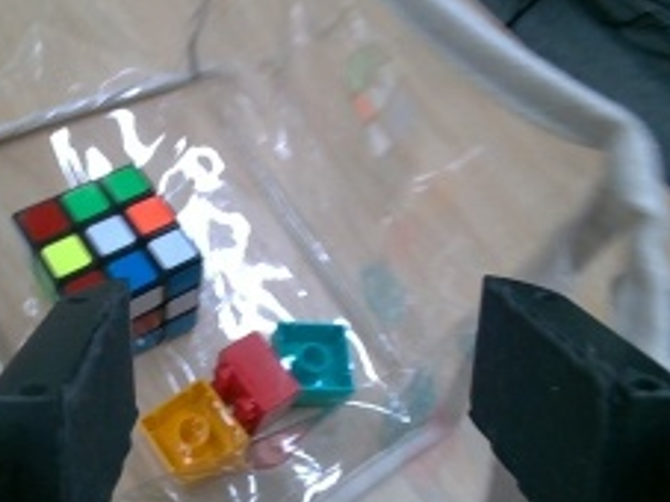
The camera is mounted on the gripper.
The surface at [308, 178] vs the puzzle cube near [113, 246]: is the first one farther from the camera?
yep
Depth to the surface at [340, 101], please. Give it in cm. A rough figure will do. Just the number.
40
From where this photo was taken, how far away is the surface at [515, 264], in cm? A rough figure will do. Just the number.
37
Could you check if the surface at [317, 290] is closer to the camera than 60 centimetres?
yep
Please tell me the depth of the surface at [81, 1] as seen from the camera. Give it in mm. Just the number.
385
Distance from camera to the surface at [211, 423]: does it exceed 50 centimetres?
nope
